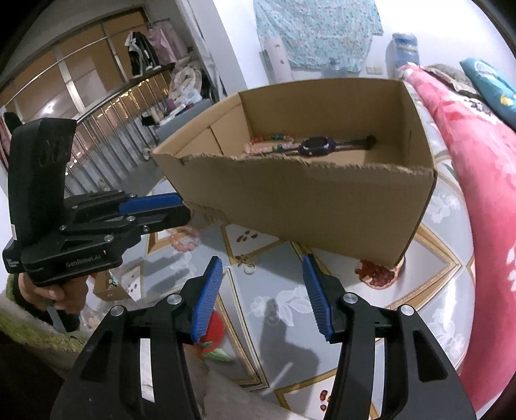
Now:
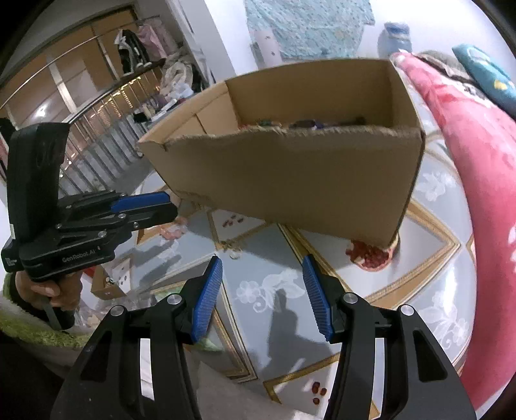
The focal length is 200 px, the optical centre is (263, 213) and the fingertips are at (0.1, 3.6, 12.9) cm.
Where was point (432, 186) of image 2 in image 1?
[438, 208]
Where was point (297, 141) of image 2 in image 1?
[319, 172]
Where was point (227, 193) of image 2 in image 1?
[243, 210]
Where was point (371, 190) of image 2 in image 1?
[383, 217]
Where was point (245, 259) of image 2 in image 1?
[258, 274]
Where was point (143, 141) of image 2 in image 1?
[158, 153]
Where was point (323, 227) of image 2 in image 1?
[334, 246]
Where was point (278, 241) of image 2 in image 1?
[291, 258]
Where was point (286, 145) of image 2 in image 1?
[308, 174]
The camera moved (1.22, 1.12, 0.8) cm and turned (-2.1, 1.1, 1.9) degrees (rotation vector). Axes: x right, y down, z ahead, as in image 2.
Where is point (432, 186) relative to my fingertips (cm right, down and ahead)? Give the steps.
Match in image 1: (438, 208)
Lens distortion: too large to triangulate
Estimated depth ~ 16.2 cm
Right of the camera ~ 19.0 cm
Down from the camera ~ -3.0 cm
Offset = (right, down, depth) - fingertips = (19.0, -3.0, 16.2) - (0.1, 3.6, 12.9) = (18.9, -6.6, 3.3) cm
Between the fingers? no
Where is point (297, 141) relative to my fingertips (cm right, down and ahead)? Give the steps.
Match in image 1: (319, 172)
Lens distortion: small
Corrected for the turn = (319, 172) rotated by (2.1, -1.1, -1.9) degrees = (314, 163)
Parallax in y = 163 - 141 = 22 px
Pixels from centre = 163 - 213 = -50 px
Depth = (focal length * move down - pixels from centre * move ahead) / parallax = (200 * 1.12 - (-50) * 0.8) / 22 = (224 - (-40)) / 22 = 264 / 22 = 12.0 cm
Right of the camera ~ 2.2 cm
Down from the camera ~ -4.6 cm
Offset = (right, down, depth) - fingertips = (2.2, -4.6, 12.0) - (0.1, 3.6, 12.9) = (2.1, -8.2, -0.9) cm
Between the fingers? no
